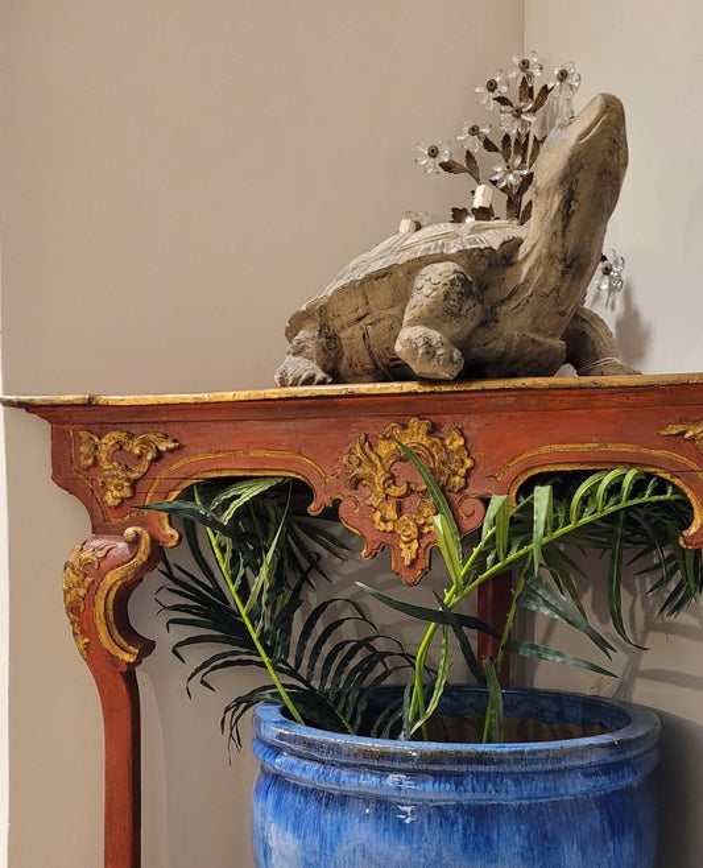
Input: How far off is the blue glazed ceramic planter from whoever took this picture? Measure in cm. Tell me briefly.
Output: The blue glazed ceramic planter sits 191 centimeters from the camera.
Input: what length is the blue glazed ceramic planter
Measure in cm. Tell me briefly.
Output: Measured end to end, the blue glazed ceramic planter is approximately 45 centimeters.
